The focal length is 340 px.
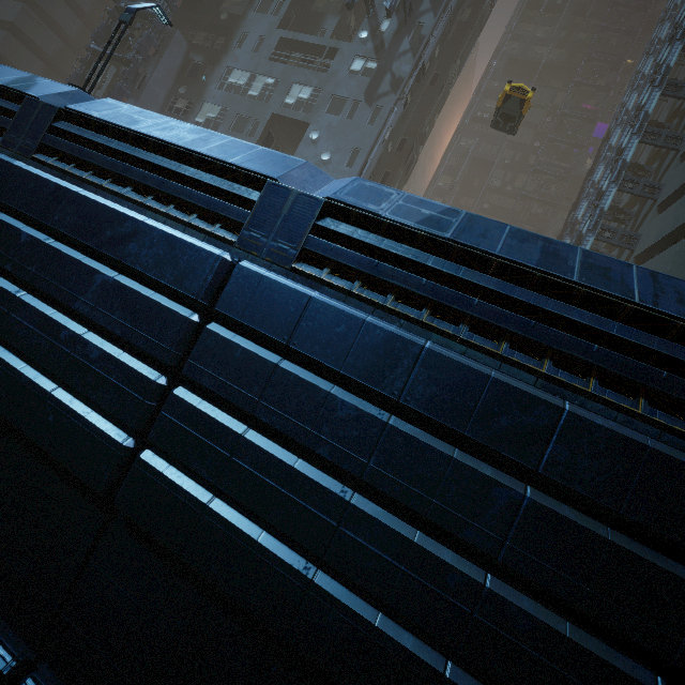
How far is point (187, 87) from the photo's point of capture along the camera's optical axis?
976 inches

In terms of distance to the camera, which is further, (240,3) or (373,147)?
(240,3)

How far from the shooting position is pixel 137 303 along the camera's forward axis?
15.9 feet

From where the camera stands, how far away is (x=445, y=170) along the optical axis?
149ft

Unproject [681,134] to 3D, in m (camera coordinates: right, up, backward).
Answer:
(17.94, 11.03, -18.14)

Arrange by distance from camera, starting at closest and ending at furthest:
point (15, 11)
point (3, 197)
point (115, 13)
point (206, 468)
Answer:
point (206, 468) < point (3, 197) < point (115, 13) < point (15, 11)

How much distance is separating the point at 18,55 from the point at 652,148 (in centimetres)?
5371

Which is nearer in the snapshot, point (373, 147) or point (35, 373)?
point (35, 373)

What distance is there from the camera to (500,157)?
4419 centimetres

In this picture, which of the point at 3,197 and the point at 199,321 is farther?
the point at 3,197

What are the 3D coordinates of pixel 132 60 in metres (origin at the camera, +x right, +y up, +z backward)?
(-13.90, 18.64, -22.64)

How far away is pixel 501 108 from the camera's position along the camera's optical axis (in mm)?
18906

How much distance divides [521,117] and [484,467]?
22.3 meters

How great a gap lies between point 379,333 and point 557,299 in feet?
7.37

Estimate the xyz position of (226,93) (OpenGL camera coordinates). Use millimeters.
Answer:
(-8095, 17347, -23875)

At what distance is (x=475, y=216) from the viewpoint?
197 inches

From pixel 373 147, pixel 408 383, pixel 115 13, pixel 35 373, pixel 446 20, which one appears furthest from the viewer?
pixel 115 13

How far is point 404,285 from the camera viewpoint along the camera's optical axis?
4.47m

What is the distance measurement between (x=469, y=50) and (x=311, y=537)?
39.4m

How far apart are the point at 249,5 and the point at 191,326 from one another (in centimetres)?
3177

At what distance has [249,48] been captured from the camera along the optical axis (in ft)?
79.0

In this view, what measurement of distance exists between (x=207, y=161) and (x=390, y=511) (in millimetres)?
5873

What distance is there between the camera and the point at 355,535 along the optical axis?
367cm
